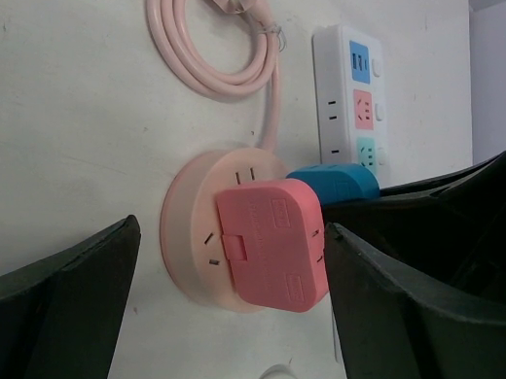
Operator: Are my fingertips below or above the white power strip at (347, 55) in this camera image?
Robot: below
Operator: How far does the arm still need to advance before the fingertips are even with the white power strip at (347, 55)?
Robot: 0.207 metres
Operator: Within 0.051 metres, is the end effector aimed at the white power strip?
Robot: nope
